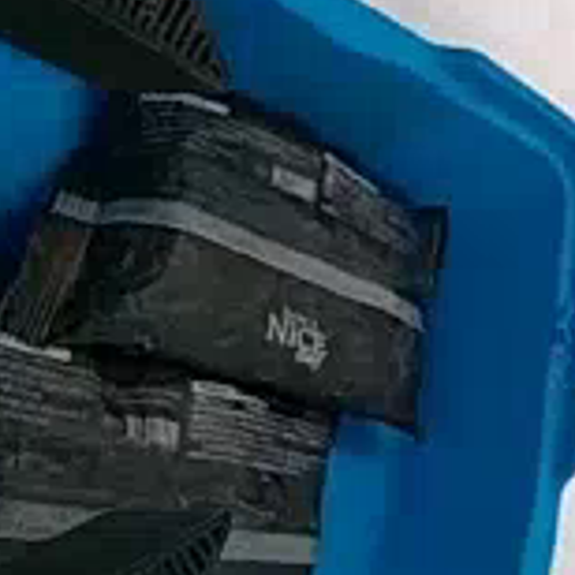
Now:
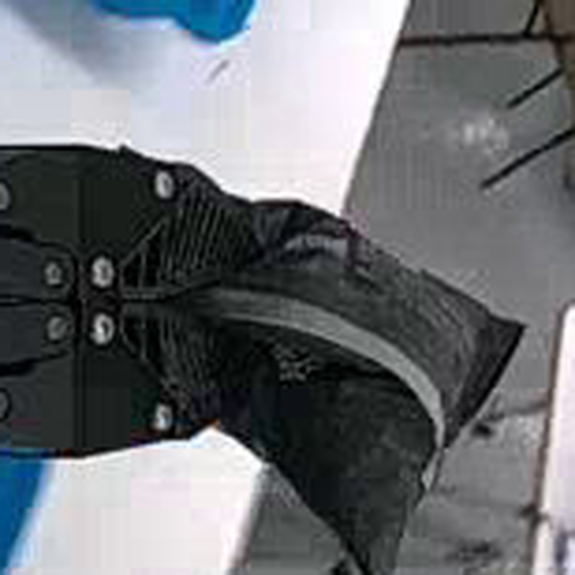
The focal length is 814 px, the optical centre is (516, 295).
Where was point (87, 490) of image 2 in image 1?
hidden
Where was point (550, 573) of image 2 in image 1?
out of view
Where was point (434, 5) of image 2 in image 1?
out of view
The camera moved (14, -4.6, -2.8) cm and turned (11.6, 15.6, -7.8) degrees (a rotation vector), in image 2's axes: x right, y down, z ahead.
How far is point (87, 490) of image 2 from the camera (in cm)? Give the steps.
Match in image 1: hidden, so can't triangulate
Depth ≈ 42.2 cm
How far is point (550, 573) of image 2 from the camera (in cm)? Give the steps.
Match in image 1: out of view, so can't triangulate
Depth ≈ 101.6 cm
